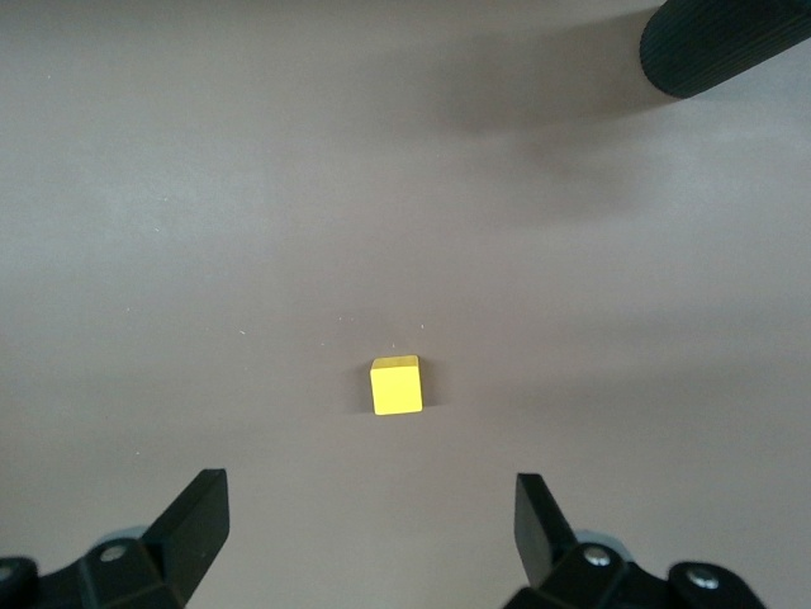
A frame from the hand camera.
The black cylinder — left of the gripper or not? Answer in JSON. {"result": false}
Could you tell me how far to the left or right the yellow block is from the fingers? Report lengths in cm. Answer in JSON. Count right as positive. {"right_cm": 0.1}
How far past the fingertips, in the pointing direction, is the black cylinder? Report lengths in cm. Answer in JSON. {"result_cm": 24.9}
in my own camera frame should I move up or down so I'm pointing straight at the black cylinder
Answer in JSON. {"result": "up"}
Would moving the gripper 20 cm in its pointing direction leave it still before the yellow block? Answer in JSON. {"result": true}
